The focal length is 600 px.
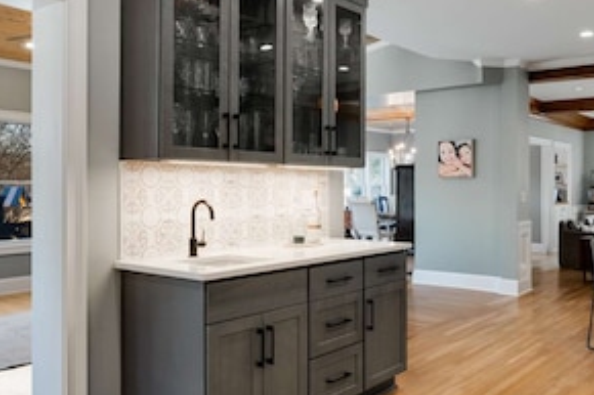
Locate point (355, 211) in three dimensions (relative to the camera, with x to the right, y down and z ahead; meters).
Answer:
(0.99, 0.23, 9.75)

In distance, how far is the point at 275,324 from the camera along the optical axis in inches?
111

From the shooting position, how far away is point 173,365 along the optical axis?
265 centimetres

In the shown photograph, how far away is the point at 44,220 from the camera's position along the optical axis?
2.80 metres

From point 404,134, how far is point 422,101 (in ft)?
19.0

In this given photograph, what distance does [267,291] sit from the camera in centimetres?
277

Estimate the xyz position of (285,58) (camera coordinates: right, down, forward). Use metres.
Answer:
(-0.05, -0.75, 3.23)

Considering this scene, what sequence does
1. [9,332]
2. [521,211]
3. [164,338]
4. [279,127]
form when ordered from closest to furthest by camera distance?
[164,338] → [279,127] → [9,332] → [521,211]

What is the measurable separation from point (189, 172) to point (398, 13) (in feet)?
8.44

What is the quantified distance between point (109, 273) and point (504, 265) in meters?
5.10

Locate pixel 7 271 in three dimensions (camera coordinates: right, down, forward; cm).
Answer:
(-337, 86, 748)

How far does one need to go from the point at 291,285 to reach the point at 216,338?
49 centimetres

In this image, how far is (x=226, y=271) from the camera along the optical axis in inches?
101

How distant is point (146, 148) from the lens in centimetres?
275

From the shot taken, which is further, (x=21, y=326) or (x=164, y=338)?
(x=21, y=326)

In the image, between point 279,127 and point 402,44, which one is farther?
point 402,44

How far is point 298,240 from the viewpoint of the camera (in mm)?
3709

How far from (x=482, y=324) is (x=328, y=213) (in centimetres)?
220

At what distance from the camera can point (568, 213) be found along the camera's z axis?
37.6ft

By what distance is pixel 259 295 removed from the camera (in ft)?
8.94

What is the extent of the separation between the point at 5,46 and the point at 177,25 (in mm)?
4581

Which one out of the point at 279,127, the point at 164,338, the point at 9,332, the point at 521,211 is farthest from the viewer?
the point at 521,211

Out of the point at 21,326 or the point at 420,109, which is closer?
the point at 21,326
